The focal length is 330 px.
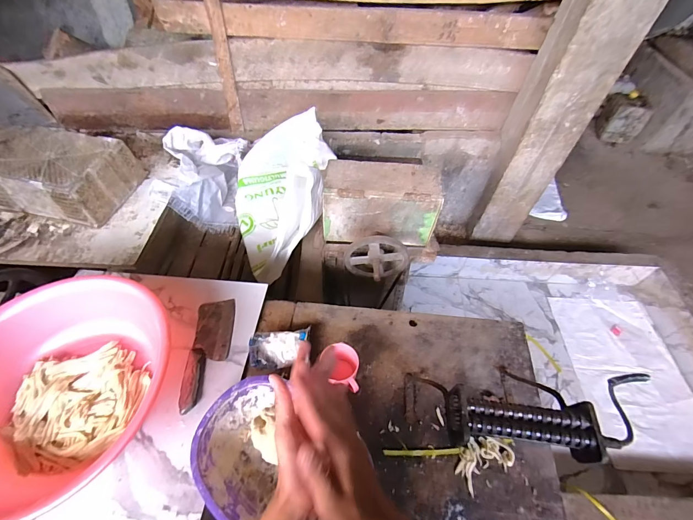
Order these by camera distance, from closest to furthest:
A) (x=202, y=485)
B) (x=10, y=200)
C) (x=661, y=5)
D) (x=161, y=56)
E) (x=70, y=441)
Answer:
(x=202, y=485), (x=70, y=441), (x=661, y=5), (x=10, y=200), (x=161, y=56)

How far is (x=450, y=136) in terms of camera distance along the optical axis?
174.4 cm

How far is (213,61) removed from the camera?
1438mm

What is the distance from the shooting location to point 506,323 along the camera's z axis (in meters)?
0.777

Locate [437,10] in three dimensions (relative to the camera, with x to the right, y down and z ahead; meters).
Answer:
(0.356, -0.977, 1.296)

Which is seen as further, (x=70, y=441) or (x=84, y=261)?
(x=84, y=261)

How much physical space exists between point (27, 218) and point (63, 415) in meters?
1.039

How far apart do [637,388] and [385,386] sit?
1582mm

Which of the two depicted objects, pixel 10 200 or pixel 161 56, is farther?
pixel 161 56

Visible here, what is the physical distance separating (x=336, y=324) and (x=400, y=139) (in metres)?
1.220

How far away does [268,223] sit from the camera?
1.266 meters

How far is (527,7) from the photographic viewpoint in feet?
4.765

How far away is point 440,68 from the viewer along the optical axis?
148.1 centimetres

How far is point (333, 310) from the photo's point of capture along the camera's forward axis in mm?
787

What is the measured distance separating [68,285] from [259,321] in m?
0.390

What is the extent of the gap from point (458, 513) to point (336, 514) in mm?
373

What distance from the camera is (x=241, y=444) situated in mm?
608

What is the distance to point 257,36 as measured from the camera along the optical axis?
4.501 feet

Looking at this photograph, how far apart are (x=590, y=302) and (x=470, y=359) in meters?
1.522

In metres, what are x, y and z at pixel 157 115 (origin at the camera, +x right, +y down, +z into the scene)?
(-0.913, -0.695, 1.598)

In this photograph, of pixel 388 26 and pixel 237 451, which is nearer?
pixel 237 451

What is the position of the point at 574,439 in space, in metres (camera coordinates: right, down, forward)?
(0.284, 0.224, 0.413)

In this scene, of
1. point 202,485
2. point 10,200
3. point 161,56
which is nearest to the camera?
point 202,485
